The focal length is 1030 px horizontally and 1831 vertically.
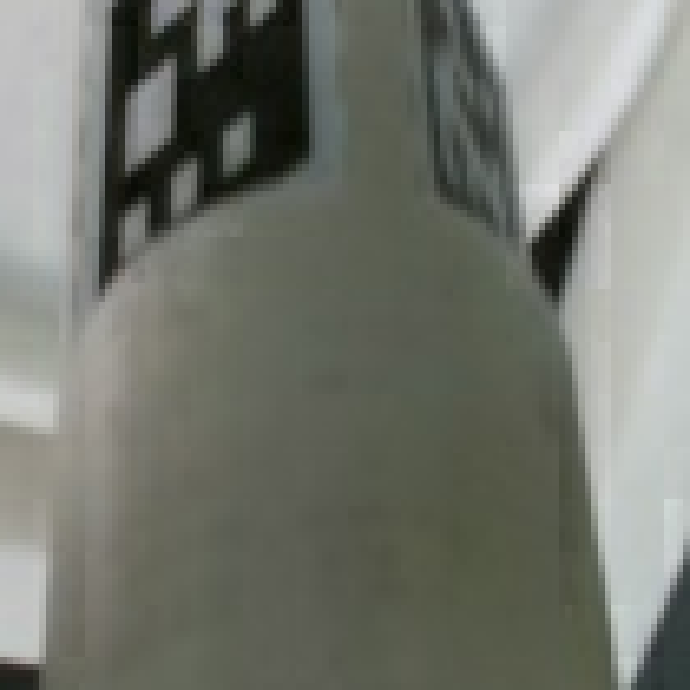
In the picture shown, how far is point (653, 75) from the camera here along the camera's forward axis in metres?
0.19

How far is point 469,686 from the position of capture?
0.225ft

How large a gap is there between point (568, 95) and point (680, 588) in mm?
106

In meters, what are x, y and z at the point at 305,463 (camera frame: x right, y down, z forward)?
(-0.003, 0.005, 0.071)

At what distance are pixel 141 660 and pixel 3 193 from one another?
13.7 centimetres

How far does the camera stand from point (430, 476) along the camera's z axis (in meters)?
0.07

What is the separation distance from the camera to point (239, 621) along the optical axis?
68 millimetres

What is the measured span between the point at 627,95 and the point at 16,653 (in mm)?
131

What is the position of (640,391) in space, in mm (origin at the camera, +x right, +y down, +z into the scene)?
(53, 5, 194)

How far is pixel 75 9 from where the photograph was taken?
17.8 centimetres

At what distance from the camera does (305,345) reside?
0.07 meters

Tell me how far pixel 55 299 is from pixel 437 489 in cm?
14.8

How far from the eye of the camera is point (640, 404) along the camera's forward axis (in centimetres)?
19.5

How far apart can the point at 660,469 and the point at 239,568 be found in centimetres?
14.7

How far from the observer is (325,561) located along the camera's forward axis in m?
0.07

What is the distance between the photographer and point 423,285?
0.251ft

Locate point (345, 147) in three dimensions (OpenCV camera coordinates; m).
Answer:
(0.000, -0.008, 0.078)
